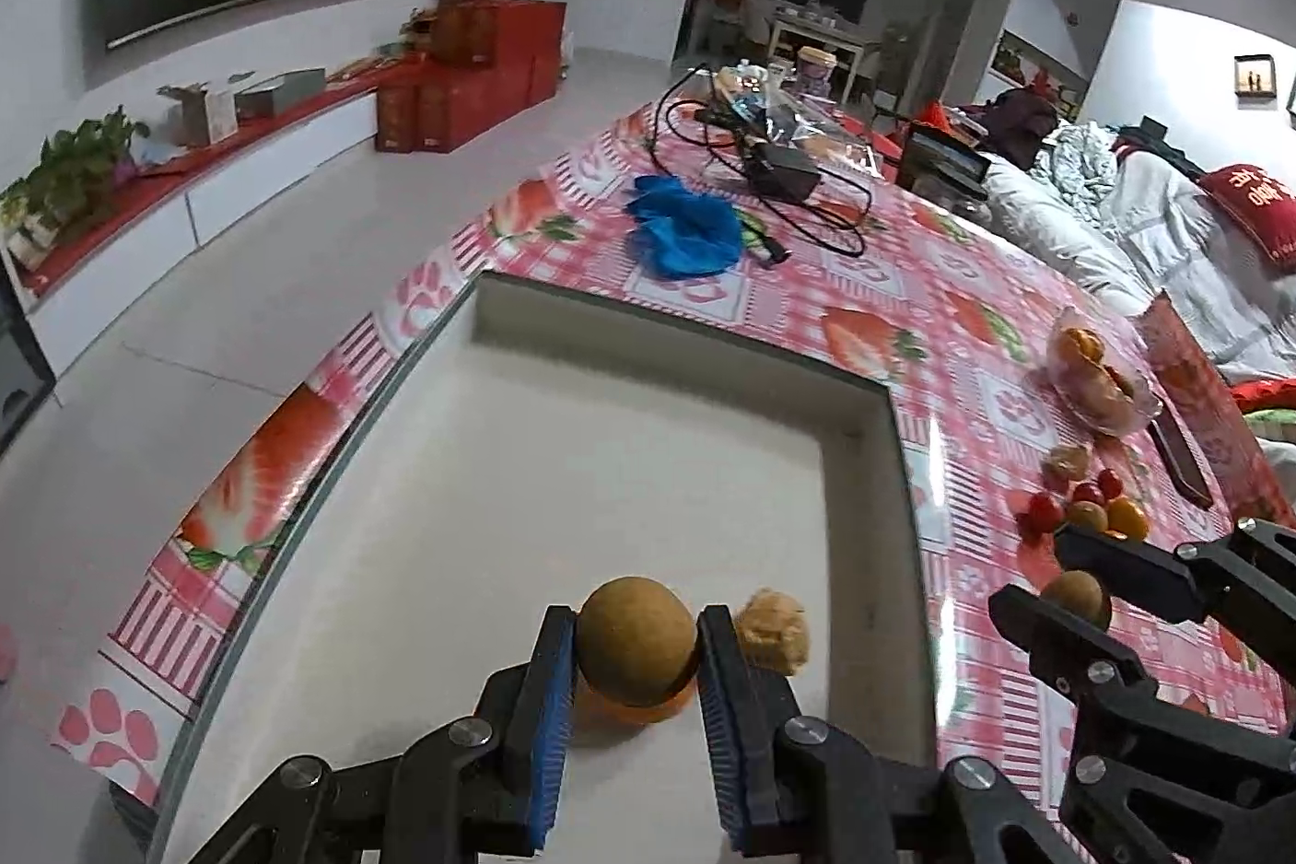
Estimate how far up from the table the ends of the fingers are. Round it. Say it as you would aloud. Six centimetres
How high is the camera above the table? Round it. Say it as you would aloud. Eighteen centimetres
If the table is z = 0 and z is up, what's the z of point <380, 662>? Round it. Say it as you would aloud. Zero centimetres
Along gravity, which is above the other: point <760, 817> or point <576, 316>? Point <760, 817>
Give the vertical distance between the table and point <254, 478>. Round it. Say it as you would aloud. Two centimetres
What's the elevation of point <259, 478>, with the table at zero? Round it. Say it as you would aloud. Two centimetres
